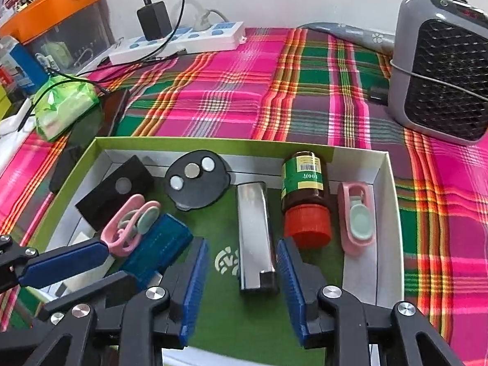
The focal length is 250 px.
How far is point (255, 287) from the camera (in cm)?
13.0
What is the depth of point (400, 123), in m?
0.197
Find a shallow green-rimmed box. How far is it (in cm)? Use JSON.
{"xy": [243, 347], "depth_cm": 11.9}
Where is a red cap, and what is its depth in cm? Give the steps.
Position in the image: (307, 223)
Edges: (284, 226), (331, 226)
Span in pixels = 331 - 284 = 47 px
True span ≈ 2.6 cm
Depth = focal length · true span / span in pixels = 250 · 2.6 / 47 = 13.8 cm
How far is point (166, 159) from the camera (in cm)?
19.7
